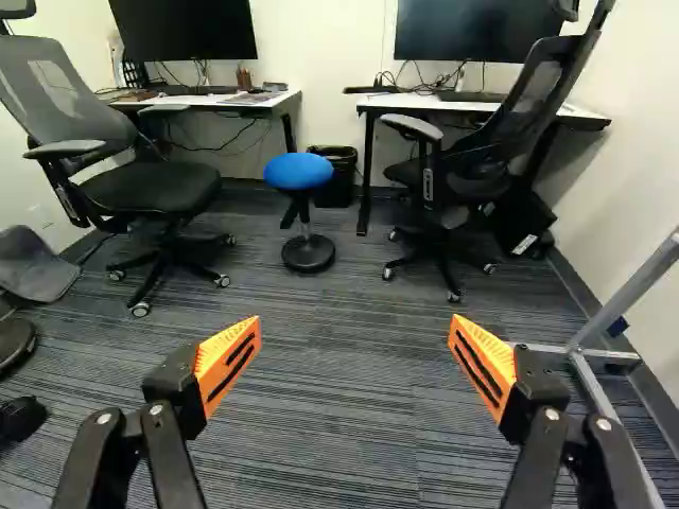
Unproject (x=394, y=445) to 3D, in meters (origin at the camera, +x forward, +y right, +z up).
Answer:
(0.836, 0.151, -0.600)

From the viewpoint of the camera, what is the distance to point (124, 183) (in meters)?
1.03

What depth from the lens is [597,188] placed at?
1.24 m

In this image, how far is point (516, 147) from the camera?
92.6cm

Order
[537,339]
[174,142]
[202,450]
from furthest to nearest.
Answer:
[174,142] → [537,339] → [202,450]

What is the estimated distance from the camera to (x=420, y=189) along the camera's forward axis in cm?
113.6

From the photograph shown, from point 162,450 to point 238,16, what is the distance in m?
1.93

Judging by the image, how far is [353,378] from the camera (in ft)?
3.30

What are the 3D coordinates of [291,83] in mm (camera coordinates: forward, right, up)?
(1670, -382, 1217)

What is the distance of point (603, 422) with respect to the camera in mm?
98

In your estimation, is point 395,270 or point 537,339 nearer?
point 537,339

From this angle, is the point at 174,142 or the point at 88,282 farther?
the point at 174,142

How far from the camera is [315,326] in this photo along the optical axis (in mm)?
1191

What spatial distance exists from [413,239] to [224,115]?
1653mm

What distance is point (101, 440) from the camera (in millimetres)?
91

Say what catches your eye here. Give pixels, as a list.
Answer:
- grey mesh chair [149,191]
- black mesh chair [468,160]

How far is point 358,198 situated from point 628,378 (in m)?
1.88

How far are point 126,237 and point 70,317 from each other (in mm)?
695
